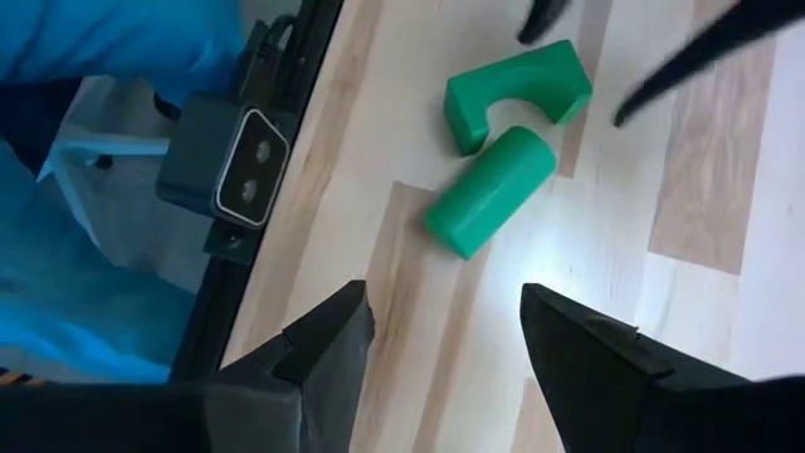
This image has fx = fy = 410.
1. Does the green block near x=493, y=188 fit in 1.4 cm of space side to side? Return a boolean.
False
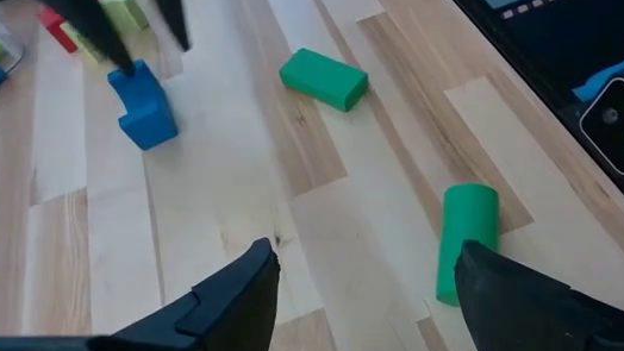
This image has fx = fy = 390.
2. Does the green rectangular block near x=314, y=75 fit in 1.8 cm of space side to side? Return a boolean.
False
